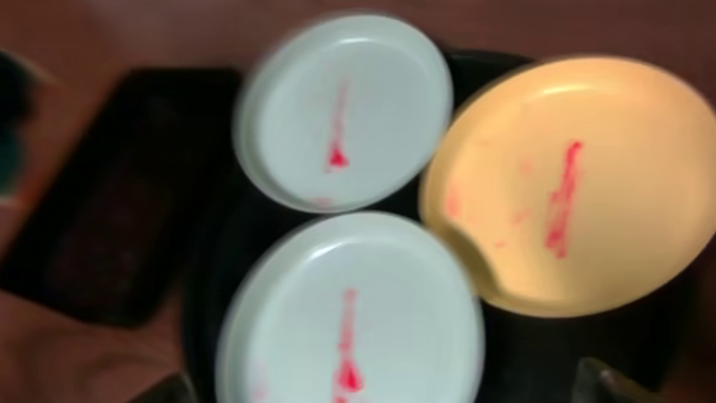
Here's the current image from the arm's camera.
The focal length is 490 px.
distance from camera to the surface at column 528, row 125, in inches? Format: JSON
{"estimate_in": 14.1}
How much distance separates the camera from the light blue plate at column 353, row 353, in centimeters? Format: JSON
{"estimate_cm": 32.8}
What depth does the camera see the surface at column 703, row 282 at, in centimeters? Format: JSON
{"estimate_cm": 28.2}
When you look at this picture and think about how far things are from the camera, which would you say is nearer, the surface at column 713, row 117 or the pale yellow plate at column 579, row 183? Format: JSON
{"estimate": "surface at column 713, row 117"}
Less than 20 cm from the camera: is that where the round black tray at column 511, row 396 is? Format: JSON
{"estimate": false}
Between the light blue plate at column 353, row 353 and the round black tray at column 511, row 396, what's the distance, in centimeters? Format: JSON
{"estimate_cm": 10.4}
